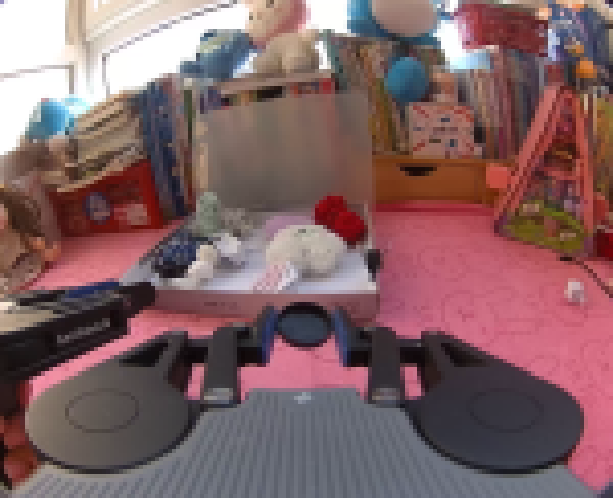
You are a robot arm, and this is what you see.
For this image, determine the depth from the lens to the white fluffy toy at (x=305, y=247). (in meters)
0.325 m
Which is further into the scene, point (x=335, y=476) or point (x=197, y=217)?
point (x=197, y=217)
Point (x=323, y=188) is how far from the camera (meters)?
0.456 m
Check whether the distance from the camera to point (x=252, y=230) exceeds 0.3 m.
yes
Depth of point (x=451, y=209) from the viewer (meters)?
0.444 m
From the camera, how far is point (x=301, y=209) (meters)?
0.451 m
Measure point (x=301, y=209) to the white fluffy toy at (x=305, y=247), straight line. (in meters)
0.139 m
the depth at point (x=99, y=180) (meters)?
0.496 m
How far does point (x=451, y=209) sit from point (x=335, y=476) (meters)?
0.489 m
